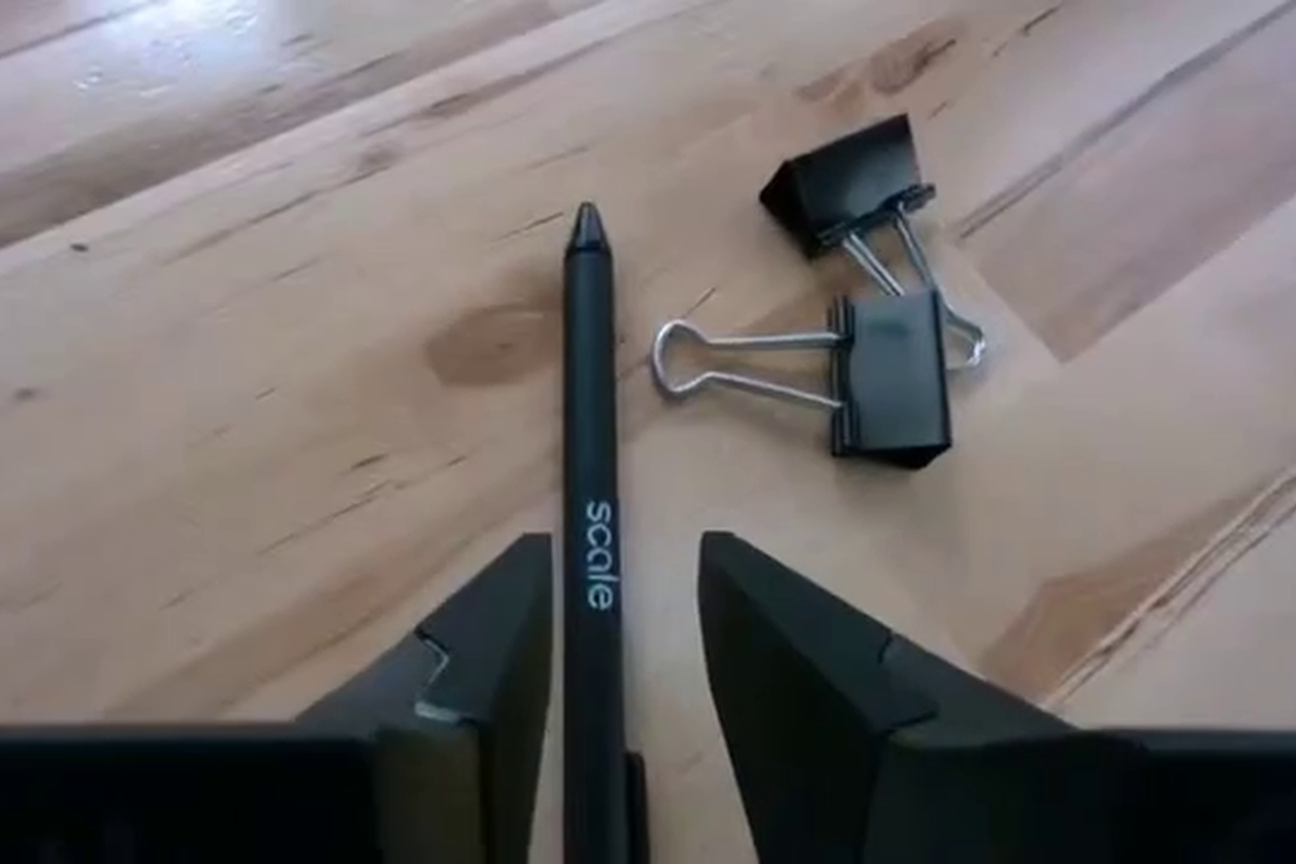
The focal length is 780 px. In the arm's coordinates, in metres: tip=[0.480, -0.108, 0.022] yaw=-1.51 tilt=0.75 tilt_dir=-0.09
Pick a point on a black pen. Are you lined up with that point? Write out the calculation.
Black pen: pixel (591, 469)
Spot straight below the gripper: (608, 606)
Error right in the picture ~ -0.002 m
Error up in the picture ~ 0.025 m
Picture right, in the arm's axes = (cos(yaw), sin(yaw)) = (cos(-1.51), sin(-1.51)) = (0.061, -0.998)
Picture up, in the arm's axes = (-sin(yaw), cos(yaw)) = (0.998, 0.061)
Move = error right * picture right + error up * picture up = -0.002 * (0.061, -0.998) + 0.025 * (0.998, 0.061) = (0.025, 0.004) m
Goal = tip + move = (0.480, -0.108) + (0.025, 0.004) = (0.505, -0.104) m
Distance to move = sqrt(0.025**2 + 0.004**2) = 0.025 m
Lined up (within 0.02 m)? 0.025 >= 0.02, so no
